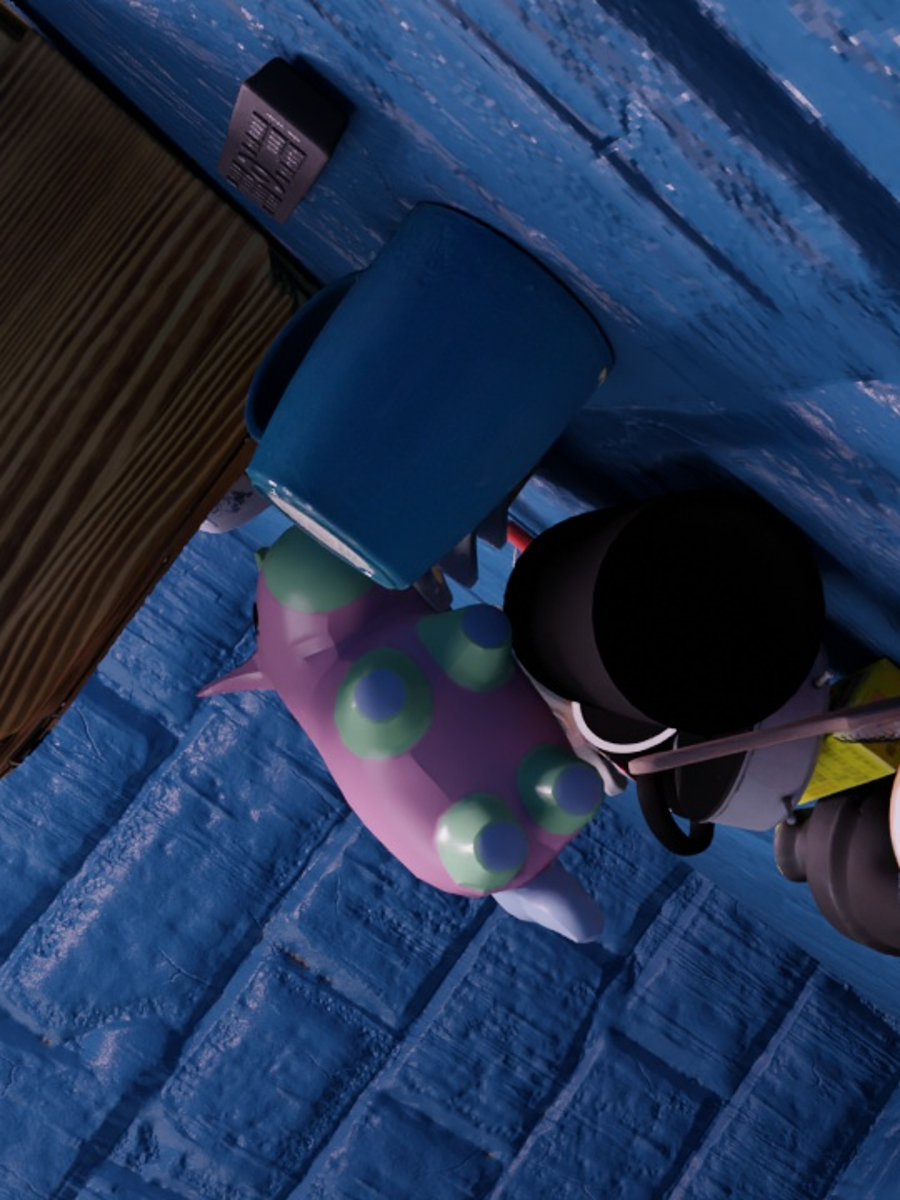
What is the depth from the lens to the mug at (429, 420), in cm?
50.5
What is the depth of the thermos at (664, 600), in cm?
62.6
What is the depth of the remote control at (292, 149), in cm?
50.5
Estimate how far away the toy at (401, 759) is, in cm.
66.8
